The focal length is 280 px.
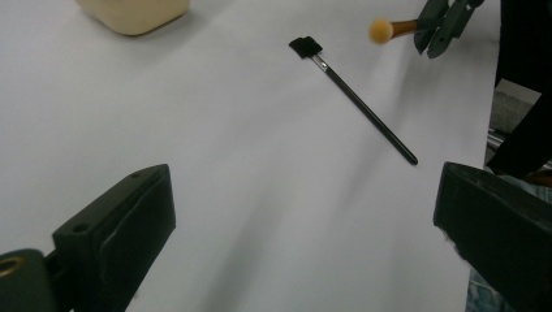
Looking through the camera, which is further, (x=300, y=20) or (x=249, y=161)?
(x=300, y=20)

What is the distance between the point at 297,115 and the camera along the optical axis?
0.229 m

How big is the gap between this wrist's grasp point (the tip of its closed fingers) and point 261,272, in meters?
0.077

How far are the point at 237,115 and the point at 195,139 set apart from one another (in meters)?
0.038

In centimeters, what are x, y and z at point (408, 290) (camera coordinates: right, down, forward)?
(7.8, 8.0, 16.7)

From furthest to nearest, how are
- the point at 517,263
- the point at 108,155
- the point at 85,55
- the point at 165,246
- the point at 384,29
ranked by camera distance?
1. the point at 85,55
2. the point at 108,155
3. the point at 165,246
4. the point at 384,29
5. the point at 517,263

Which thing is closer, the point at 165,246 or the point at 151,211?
the point at 151,211

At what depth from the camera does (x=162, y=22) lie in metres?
0.256

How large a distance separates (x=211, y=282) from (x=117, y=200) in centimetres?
10.4

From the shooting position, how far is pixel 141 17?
23.6 cm

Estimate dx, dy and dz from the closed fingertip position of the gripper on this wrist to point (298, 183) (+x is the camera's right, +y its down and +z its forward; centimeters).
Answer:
(0.6, 1.2, 8.2)

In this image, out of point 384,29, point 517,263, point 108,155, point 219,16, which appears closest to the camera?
point 517,263

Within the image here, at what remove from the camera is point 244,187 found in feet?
0.615

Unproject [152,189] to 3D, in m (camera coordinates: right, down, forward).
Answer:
(-0.035, 0.009, 0.080)

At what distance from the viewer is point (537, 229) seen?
6.1 centimetres

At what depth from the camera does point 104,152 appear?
0.186 metres

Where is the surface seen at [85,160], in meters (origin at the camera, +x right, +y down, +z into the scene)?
(-0.124, 0.003, 0.181)

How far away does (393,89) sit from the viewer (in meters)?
0.264

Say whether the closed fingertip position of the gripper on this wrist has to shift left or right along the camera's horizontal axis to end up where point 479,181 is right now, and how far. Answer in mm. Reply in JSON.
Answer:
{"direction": "right", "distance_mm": 46}

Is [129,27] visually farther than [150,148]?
Yes

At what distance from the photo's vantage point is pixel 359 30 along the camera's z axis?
1.012 feet

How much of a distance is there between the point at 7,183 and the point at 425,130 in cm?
29.9

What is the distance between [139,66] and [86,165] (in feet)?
0.316

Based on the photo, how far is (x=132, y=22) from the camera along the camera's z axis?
0.234m

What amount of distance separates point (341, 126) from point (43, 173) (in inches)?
8.16

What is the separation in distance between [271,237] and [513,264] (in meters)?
0.124

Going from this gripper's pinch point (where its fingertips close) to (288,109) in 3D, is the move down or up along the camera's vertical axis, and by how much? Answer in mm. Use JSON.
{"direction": "up", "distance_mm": 45}
